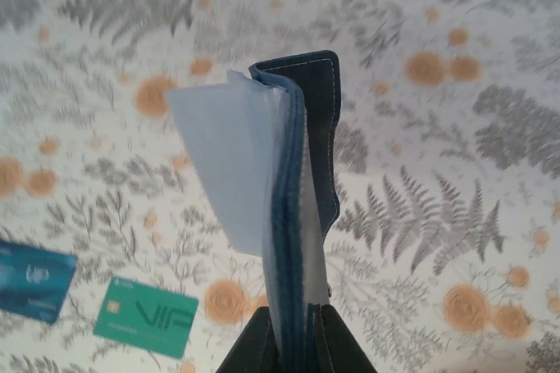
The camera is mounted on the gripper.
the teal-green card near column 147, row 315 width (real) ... 52 mm
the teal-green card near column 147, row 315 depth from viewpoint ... 315 mm
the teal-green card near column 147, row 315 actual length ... 84 mm
